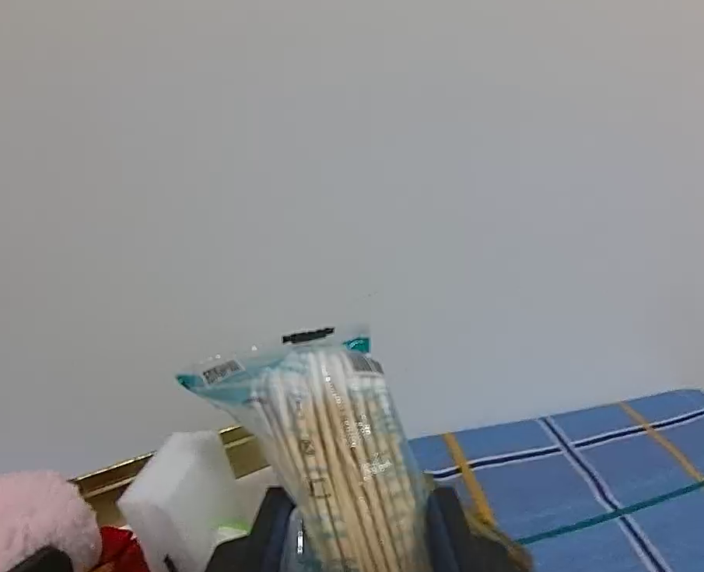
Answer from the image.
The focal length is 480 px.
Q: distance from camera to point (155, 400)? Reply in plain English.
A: Roughly 306 millimetres.
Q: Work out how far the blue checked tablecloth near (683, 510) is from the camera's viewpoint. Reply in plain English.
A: Somewhere near 211 millimetres.
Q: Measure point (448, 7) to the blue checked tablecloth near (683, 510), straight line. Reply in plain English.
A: Somewhere around 346 millimetres.
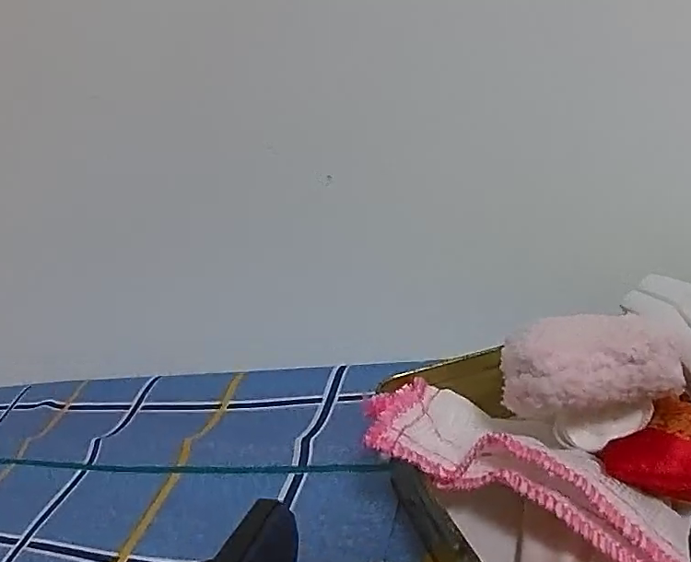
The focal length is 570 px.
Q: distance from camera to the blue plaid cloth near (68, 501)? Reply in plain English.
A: Roughly 293 millimetres.
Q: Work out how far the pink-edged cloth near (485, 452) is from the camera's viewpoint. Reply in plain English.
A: Somewhere near 182 millimetres.
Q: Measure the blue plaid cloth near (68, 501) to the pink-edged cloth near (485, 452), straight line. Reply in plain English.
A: Somewhere around 254 millimetres.
